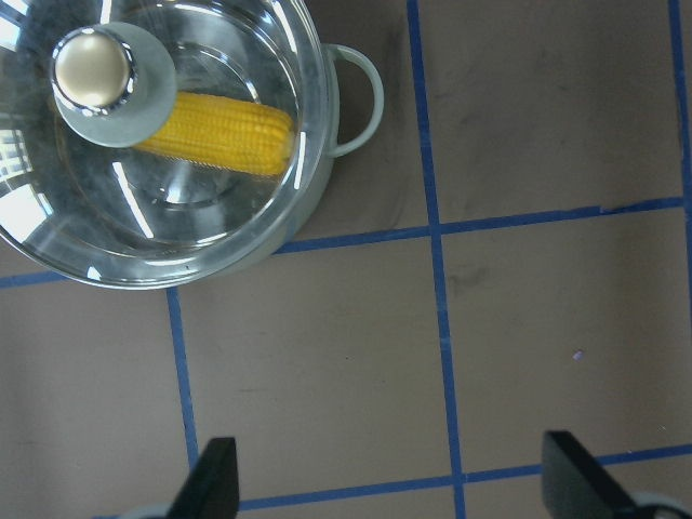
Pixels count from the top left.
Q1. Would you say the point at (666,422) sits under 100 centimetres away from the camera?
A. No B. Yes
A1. B.

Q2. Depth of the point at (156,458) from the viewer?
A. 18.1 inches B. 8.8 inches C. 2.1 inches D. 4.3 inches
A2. A.

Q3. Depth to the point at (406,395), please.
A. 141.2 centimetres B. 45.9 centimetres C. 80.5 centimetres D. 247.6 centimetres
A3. B.

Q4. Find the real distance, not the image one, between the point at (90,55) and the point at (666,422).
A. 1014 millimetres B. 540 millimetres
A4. B.

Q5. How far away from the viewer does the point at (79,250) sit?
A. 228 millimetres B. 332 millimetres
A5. B.

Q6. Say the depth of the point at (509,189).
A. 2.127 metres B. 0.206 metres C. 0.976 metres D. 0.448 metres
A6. D.

